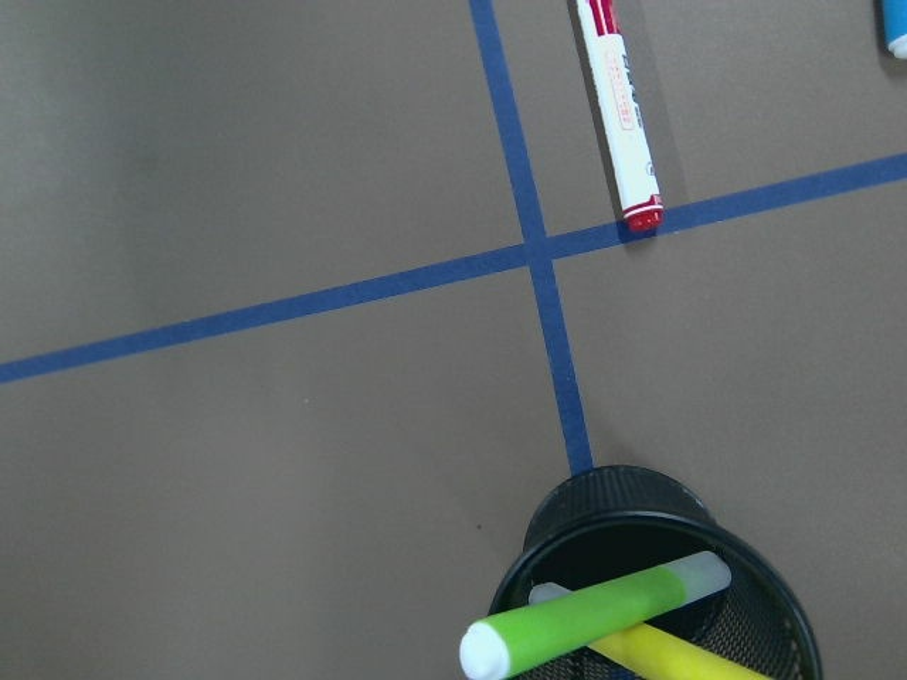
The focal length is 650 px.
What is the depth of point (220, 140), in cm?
31.5
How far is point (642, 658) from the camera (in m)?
0.20
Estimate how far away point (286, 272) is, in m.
0.31
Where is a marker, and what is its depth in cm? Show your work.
Pixel: (634, 173)
Edge pixels: (602, 117), (640, 109)
Span in pixels = √((640 - 602)² + (117 - 109)²) = 39 px
Physical span ≈ 1.5 cm
Depth = focal length · physical span / span in pixels = 650 · 1.5 / 39 = 25.0 cm
